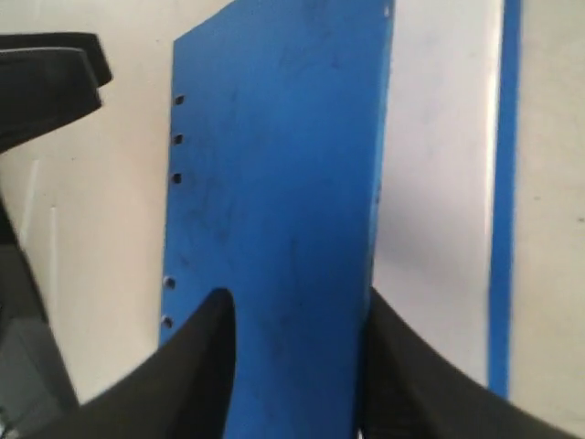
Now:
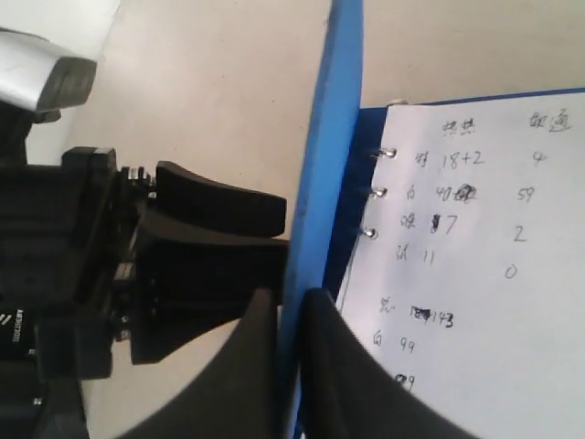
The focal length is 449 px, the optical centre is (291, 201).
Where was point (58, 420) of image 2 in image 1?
[15, 325]
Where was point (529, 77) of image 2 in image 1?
out of view
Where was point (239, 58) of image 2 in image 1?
out of view
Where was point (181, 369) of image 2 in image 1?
[126, 263]
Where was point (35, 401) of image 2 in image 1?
out of view
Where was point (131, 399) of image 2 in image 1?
[83, 297]
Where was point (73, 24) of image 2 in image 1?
out of view
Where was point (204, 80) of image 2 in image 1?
out of view
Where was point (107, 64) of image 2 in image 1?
out of view
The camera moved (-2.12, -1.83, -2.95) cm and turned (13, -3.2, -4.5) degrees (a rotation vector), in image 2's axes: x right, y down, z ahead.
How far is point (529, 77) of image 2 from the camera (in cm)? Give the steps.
In image 1: out of view, so can't triangulate
Estimated depth ≈ 18.8 cm
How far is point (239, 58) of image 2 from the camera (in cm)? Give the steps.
In image 1: out of view, so can't triangulate
Estimated depth ≈ 39.2 cm
